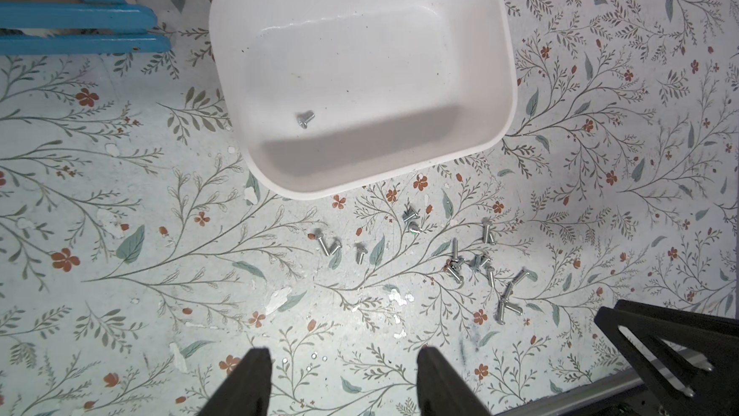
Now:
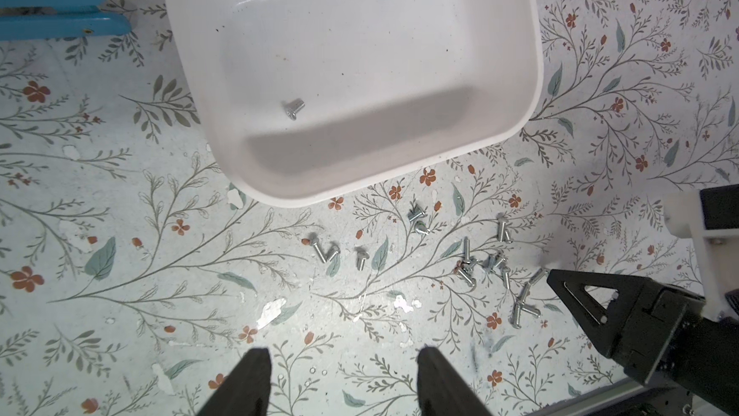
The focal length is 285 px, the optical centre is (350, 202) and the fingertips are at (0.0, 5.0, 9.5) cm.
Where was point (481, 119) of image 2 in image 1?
[466, 132]
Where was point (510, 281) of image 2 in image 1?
[495, 280]
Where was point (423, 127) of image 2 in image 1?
[416, 138]
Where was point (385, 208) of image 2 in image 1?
[382, 209]
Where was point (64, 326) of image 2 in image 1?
[94, 304]
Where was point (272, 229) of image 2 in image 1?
[282, 224]
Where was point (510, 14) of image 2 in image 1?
[489, 46]
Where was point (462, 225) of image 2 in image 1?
[451, 227]
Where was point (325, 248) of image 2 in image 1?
[328, 242]
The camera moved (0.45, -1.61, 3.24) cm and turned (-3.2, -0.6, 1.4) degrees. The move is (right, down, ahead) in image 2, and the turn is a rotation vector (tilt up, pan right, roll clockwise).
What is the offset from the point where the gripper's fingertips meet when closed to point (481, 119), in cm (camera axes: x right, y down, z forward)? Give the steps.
Same point in image 1: (466, 132)
Lens distortion: small, but non-square pixels can throw off triangulation
Depth by eye ≈ 26.1 cm
Right of the camera ≈ 12.1 cm
Down from the camera ≈ -7.2 cm
Offset = (right, down, depth) - fingertips = (12.1, -7.2, 26.1) - (0.0, 5.0, 9.5) = (12.1, -12.2, 16.6) cm
Between the fingers? no
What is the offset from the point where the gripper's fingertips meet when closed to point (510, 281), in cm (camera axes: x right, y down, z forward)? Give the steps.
Same point in image 1: (495, 280)
Lens distortion: small
Without the rotation = (495, 280) rotated by (3.2, 0.6, -1.4) degrees = (498, 260)
Parallax in y = 260 - 281 = -21 px
Pixels from centre = 260 - 202 = 58 px
Depth = (focal length · move down - pixels from centre · move ahead) / parallax = (285 · (-1.61) - 58 · 3.24) / (-21) = (-458.85 - 187.92) / (-21) = -646.77 / (-21) = 30.8 cm
Right of the camera ≈ 17.5 cm
Down from the camera ≈ 8.1 cm
Offset = (right, down, depth) - fingertips = (17.5, 8.1, 30.8) - (0.0, 5.0, 9.5) = (17.5, 3.1, 21.3) cm
Between the fingers? no
